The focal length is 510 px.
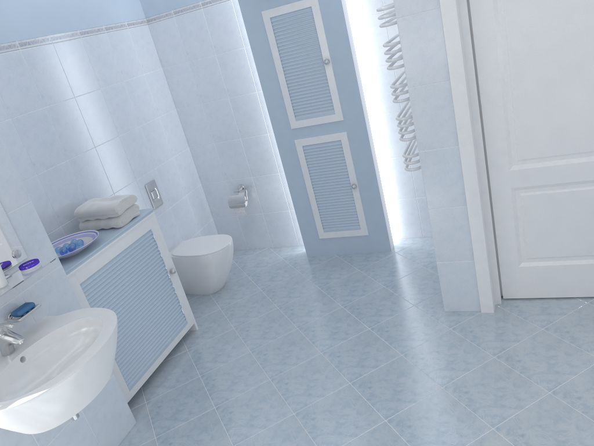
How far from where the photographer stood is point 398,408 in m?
2.45

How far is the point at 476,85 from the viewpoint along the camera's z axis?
8.37 feet

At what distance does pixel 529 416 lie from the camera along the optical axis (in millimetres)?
2222

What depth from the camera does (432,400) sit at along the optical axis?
2440mm

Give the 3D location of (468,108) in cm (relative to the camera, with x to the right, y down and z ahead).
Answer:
(83, -56, 250)

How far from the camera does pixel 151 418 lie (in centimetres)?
283

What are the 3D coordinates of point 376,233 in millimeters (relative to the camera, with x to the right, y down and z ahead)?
(599, 81, 3894)

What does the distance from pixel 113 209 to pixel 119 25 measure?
155 cm

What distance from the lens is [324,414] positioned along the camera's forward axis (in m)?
2.53

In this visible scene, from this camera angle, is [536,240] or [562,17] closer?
[562,17]

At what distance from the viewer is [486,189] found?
272 centimetres

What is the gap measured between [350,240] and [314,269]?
0.36 m

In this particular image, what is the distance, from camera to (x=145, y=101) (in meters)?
3.89

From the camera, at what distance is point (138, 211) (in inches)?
124

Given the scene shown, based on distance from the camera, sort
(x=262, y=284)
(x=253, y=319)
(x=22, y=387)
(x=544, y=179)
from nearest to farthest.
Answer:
(x=22, y=387), (x=544, y=179), (x=253, y=319), (x=262, y=284)

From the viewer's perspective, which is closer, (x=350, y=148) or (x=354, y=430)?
(x=354, y=430)

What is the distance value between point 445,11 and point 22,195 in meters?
2.08

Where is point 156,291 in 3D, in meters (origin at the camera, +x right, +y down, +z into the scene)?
(-0.88, 0.43, 3.23)

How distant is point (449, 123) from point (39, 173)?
90.6 inches

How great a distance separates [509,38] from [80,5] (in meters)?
2.66

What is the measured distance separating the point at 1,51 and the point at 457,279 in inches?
112

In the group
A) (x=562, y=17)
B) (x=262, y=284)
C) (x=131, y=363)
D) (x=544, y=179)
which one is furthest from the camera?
(x=262, y=284)

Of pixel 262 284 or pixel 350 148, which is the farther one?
pixel 262 284
